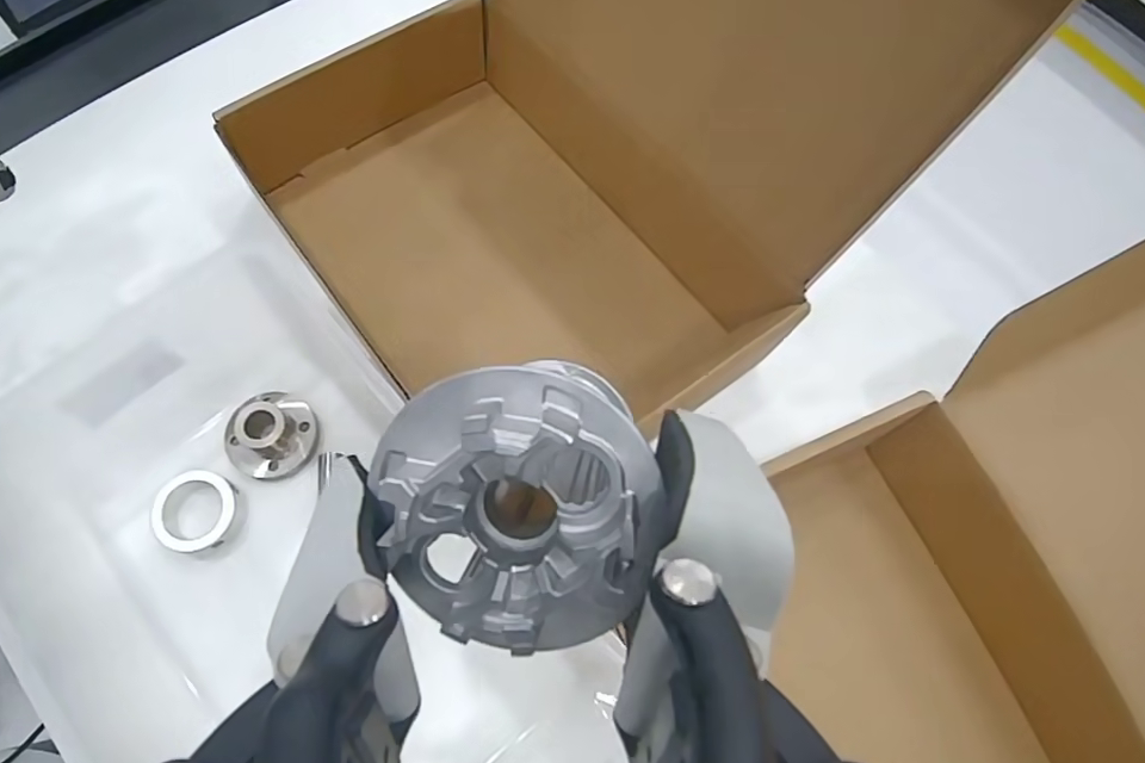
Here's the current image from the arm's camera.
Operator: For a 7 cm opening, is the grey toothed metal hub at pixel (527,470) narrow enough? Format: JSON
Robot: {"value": true}
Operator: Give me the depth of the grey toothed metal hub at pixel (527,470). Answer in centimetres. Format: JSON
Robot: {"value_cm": 11.1}
